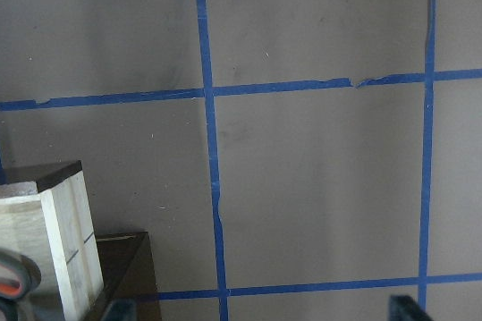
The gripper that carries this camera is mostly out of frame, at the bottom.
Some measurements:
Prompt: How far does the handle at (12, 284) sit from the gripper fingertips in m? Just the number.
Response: 0.25

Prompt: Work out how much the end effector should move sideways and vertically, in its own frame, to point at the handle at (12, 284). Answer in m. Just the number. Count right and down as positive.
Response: (-0.18, 0.06)

